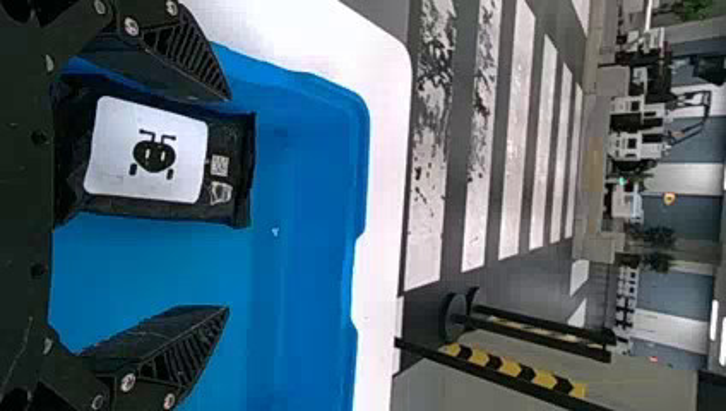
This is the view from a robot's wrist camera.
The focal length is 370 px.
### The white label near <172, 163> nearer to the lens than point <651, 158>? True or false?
True

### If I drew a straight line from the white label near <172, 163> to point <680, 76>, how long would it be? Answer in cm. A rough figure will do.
Somewhere around 1214cm.

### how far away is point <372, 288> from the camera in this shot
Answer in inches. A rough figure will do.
About 18in.

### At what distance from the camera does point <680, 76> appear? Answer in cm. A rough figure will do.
Maybe 895cm.

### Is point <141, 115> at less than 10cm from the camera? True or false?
False

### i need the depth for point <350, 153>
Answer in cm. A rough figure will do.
I'd say 32cm.

